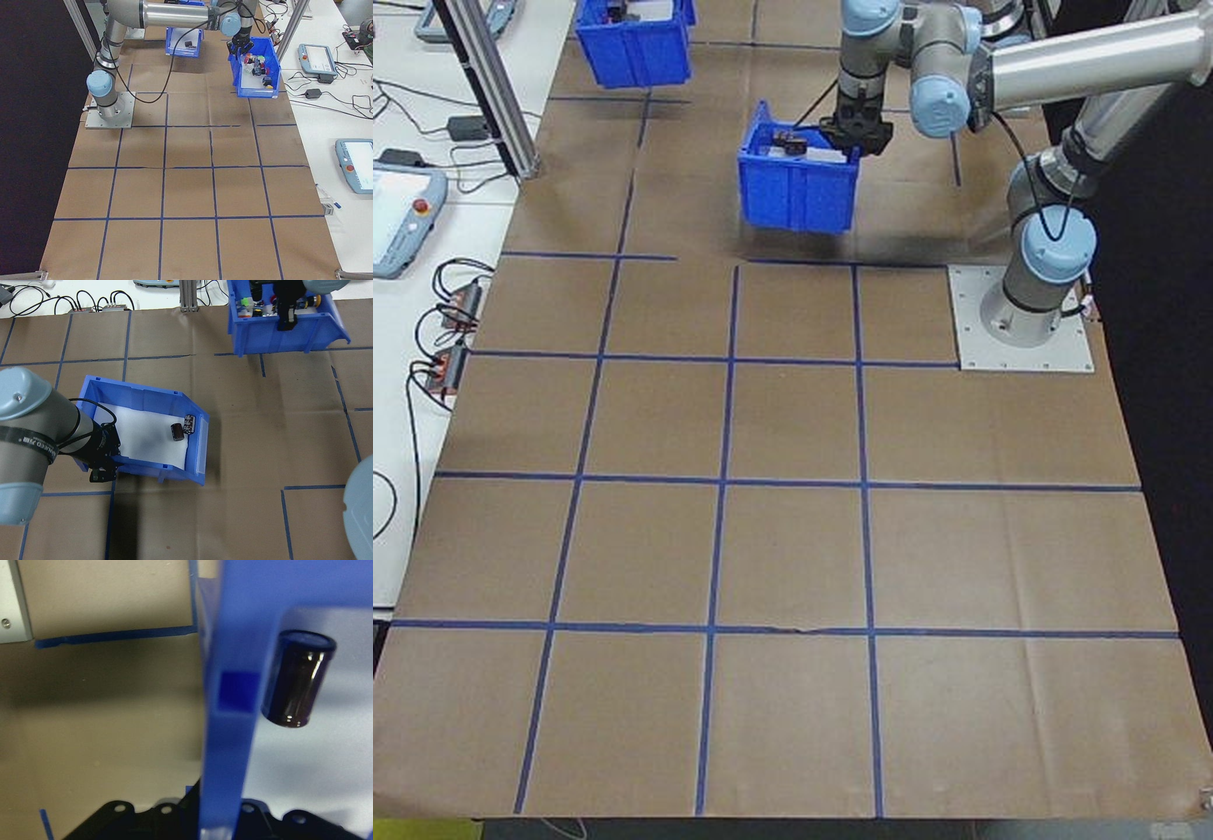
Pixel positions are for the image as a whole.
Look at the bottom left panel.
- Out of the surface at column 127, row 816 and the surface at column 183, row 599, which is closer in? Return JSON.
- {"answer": "surface at column 127, row 816"}
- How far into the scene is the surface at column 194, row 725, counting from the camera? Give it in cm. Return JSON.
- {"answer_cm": 34}
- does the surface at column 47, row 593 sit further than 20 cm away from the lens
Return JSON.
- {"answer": true}
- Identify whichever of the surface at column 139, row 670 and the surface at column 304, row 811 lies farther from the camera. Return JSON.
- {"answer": "surface at column 139, row 670"}
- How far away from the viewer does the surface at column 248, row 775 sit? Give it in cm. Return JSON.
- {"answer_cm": 36}
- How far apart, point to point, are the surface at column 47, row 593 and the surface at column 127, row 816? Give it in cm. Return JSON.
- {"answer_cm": 29}
